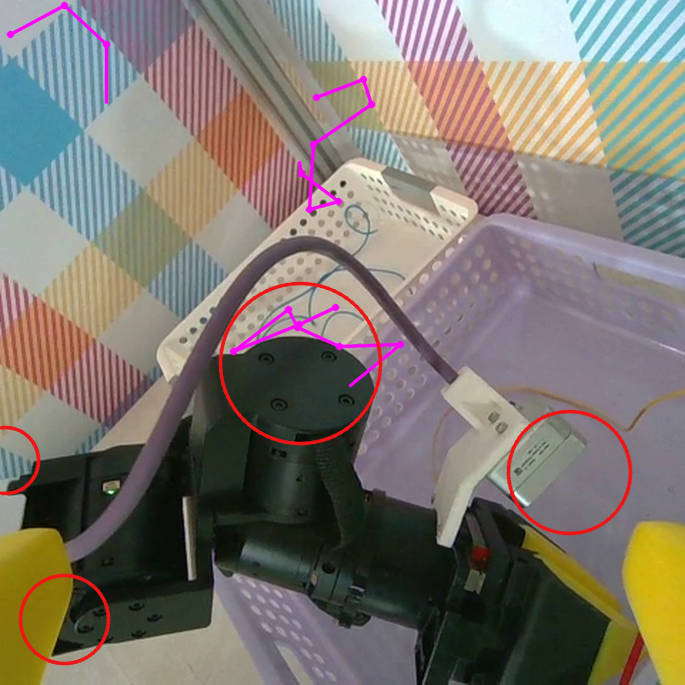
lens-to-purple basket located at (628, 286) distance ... 14.2 inches
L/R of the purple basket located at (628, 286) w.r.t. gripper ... Right
